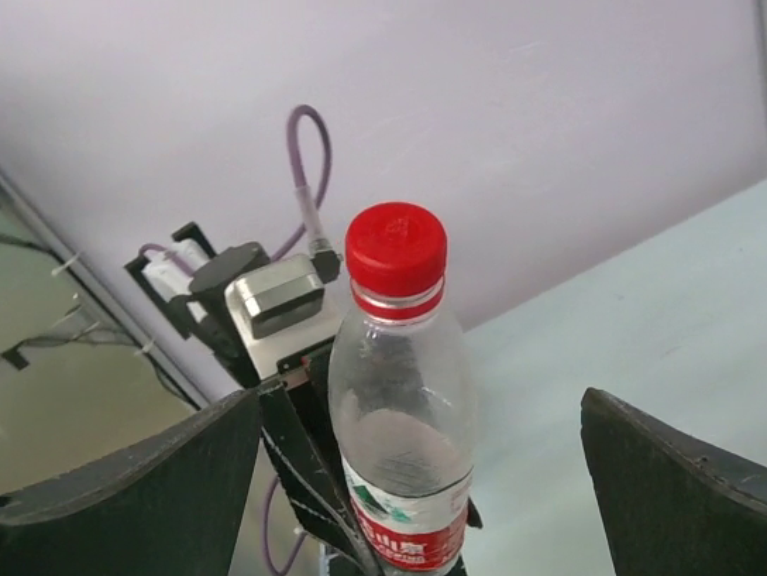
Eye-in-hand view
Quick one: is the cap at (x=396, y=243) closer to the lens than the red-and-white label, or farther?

closer

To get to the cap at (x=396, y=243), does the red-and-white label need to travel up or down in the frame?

up

